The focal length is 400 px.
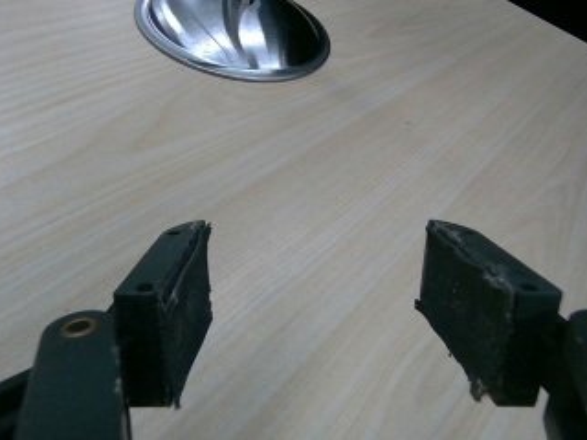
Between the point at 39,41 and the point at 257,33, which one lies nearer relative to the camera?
the point at 39,41

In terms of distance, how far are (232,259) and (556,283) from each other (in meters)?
0.18

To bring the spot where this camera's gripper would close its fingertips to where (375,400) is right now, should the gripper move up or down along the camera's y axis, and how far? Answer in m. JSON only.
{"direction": "down", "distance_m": 0.063}

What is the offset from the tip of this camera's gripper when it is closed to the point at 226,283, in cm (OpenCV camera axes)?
(-3.6, 2.0, 5.6)

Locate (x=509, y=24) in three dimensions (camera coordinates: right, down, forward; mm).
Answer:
(261, -237, 485)

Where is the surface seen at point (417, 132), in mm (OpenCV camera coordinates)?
(87, -61, 282)

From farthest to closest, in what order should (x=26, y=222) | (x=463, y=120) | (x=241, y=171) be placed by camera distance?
(x=463, y=120) → (x=241, y=171) → (x=26, y=222)

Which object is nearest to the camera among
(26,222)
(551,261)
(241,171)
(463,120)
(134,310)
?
(134,310)

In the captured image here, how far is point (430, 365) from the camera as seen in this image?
0.563 feet

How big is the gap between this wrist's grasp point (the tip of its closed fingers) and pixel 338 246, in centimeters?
8.7

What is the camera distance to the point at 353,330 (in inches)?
6.79

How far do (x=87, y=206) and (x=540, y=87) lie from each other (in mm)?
414

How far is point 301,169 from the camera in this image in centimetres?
22.7

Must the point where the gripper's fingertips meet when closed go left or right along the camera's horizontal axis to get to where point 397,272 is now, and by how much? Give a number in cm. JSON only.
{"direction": "right", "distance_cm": 4.4}

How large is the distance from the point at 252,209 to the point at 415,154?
0.13m

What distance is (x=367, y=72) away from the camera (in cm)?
31.8

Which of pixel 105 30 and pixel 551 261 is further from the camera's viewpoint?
pixel 105 30

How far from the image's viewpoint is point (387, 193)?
234 millimetres

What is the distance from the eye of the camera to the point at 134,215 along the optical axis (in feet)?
0.59

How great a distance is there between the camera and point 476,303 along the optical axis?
7.7cm

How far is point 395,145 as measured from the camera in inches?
10.46

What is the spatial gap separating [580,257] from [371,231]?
139 mm

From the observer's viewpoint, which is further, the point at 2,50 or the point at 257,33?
the point at 257,33

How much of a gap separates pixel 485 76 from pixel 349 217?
25.5 cm

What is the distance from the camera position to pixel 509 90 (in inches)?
14.39

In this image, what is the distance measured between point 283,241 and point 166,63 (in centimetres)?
15.1

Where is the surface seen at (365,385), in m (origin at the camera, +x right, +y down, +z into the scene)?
(0.029, 0.066, 0.159)
